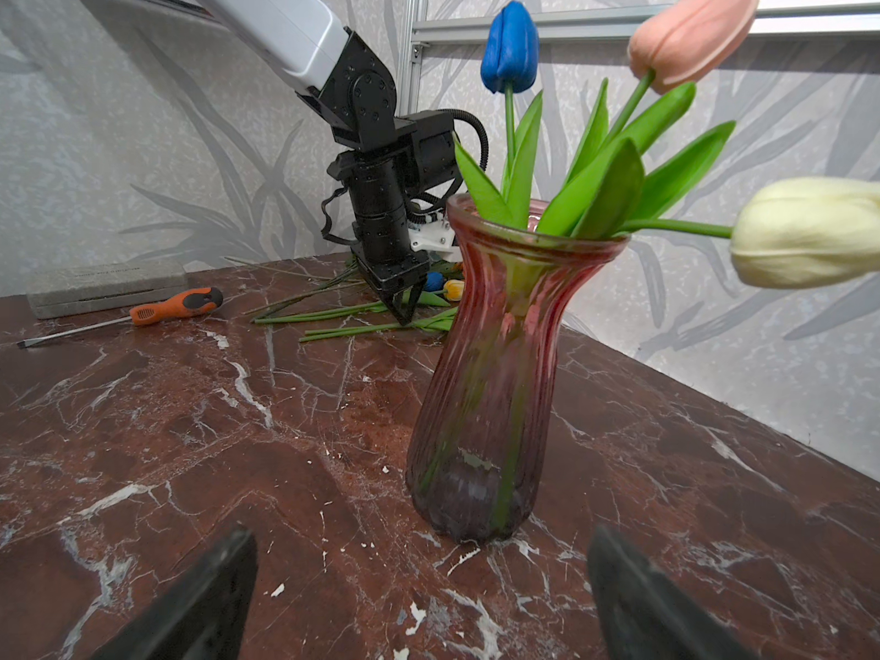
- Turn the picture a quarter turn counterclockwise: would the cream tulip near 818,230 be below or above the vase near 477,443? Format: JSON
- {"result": "above"}
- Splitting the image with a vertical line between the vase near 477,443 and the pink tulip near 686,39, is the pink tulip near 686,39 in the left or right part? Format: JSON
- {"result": "right"}
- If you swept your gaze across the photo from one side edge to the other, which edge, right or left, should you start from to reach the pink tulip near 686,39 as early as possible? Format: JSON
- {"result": "right"}
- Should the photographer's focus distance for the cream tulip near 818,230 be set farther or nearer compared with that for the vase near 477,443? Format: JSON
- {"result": "nearer"}
